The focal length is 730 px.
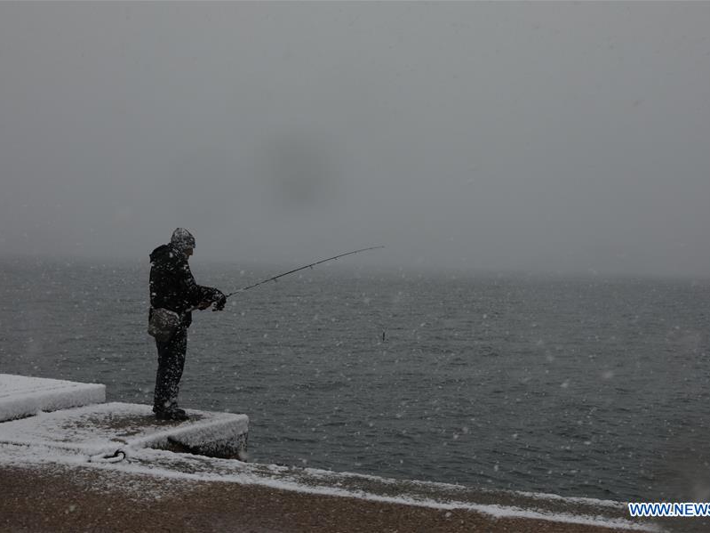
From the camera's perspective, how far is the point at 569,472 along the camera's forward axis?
52.8 feet

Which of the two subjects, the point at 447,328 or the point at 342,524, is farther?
the point at 447,328

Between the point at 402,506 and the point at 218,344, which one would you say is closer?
the point at 402,506

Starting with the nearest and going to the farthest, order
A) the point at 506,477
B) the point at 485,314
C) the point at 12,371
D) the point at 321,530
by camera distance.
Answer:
the point at 321,530 → the point at 506,477 → the point at 12,371 → the point at 485,314

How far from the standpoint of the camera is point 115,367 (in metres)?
28.0

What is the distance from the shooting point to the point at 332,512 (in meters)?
3.67

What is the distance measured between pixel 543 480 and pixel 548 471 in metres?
0.78

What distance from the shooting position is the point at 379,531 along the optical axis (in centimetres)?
340

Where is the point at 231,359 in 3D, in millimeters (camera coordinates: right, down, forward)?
(-5377, 4069, 31830)

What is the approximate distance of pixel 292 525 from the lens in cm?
348

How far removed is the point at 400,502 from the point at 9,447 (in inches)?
105

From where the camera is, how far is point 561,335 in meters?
49.9

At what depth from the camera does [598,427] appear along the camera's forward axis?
20974mm

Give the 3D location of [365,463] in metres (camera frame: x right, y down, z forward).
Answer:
(0.24, 4.35, 16.11)

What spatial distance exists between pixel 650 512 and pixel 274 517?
201cm

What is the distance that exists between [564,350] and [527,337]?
5579mm

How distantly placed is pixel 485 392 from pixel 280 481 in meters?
22.7

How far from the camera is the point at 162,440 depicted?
5066mm

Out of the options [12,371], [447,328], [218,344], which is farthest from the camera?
[447,328]

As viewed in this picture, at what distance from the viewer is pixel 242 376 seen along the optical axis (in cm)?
2727

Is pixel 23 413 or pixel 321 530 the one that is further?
pixel 23 413

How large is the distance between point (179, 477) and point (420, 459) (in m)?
13.1

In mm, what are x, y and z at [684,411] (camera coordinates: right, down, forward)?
(10921, 4802, 23915)
